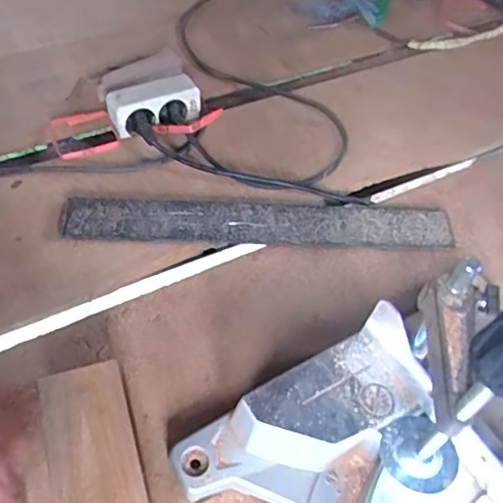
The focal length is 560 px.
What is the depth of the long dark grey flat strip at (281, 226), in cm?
59.5
